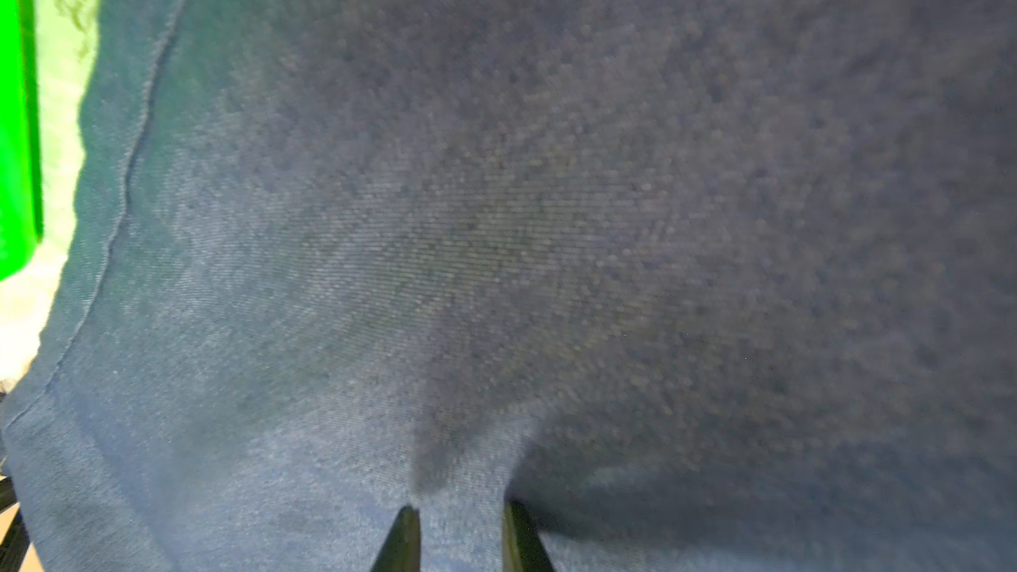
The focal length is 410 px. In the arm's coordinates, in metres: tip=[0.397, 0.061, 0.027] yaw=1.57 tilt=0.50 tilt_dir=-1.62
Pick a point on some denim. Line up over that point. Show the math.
Denim: at (599, 231)
Where the gripper would land: (462, 510)
Offset right in the image ≈ 0.021 m
Offset up in the image ≈ 0.067 m
Image right, in the arm's axes = (cos(yaw), sin(yaw)) = (cos(1.57), sin(1.57)) = (0.001, 1.000)
Image up, in the arm's axes = (-sin(yaw), cos(yaw)) = (-1.000, 0.001)
Move = offset right × image right + offset up × image up = 0.021 × (0.001, 1.000) + 0.067 × (-1.000, 0.001) = (-0.067, 0.021) m
New position = tip + move = (0.397, 0.061) + (-0.067, 0.021) = (0.330, 0.082) m
Distance to move = √((-0.067)² + 0.021²) = 0.070 m
Lined up already (within 0.02 m)? 0.070 ≥ 0.02, so no
